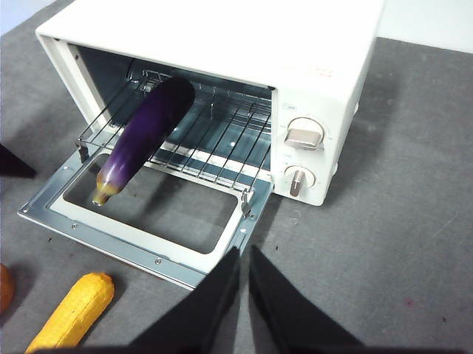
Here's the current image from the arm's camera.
Question: Quick check: width of the eggplant, in mm? Digits only.
Answer: 47

Question: Along the viewing direction, how far away is the rack, in mm? Digits only.
Answer: 509

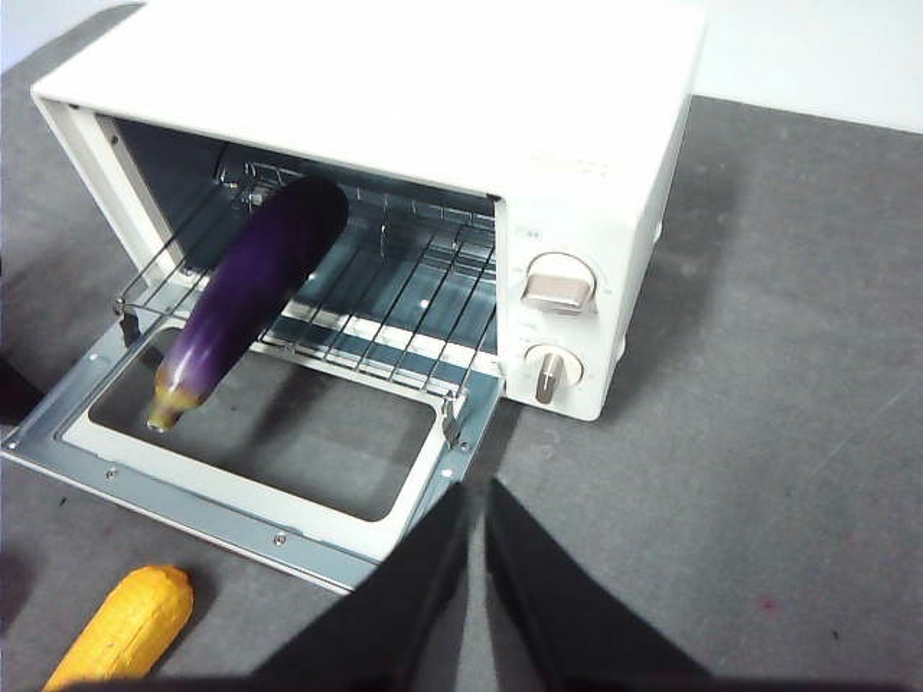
Question: Along the viewing direction, how far away is the rack, in mm? Digits only.
Answer: 525

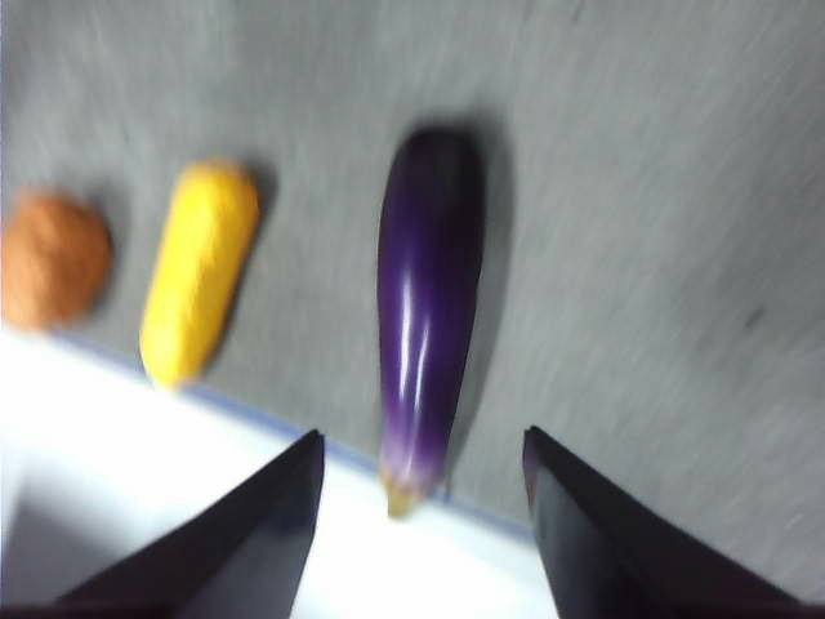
Question: Along the viewing direction, how far away is the eggplant, in mm? Digits only.
Answer: 256

